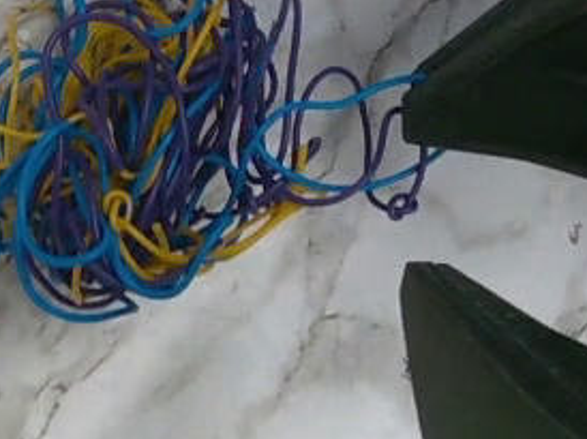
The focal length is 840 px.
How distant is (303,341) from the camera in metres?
0.246

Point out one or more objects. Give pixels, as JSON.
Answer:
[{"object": "cables", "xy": [138, 129]}]

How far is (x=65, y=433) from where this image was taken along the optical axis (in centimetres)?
22.1

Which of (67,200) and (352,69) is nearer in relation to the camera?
(67,200)

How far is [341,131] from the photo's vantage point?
24.4 centimetres

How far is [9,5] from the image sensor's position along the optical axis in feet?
0.667

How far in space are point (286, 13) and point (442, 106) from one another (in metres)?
0.060

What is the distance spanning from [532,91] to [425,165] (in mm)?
70

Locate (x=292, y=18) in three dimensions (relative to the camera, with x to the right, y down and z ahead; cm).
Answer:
(-0.1, -5.6, 23.3)

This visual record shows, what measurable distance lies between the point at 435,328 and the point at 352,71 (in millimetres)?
119

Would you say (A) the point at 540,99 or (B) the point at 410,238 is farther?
(B) the point at 410,238

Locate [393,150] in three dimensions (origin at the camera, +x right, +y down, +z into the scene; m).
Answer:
(0.029, -0.021, 0.251)

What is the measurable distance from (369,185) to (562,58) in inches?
3.17

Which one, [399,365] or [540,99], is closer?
[540,99]

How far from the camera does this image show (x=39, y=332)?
21.5 centimetres

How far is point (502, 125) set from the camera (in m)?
0.194

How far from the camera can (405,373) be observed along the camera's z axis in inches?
10.28

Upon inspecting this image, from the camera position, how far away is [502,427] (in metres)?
0.110
